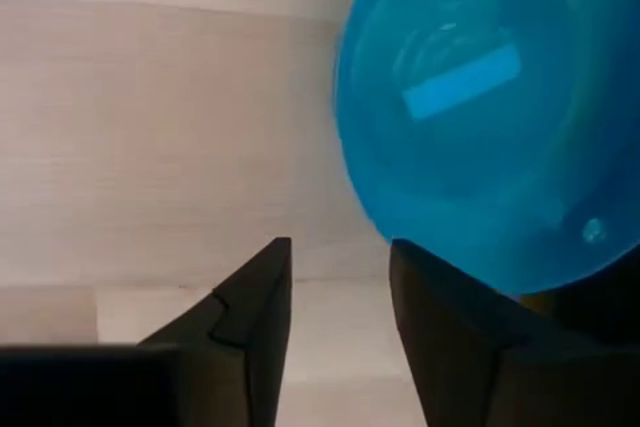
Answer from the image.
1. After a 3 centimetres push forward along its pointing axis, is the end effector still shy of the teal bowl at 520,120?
Yes
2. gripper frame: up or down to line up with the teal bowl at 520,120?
Up
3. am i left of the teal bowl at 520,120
Yes
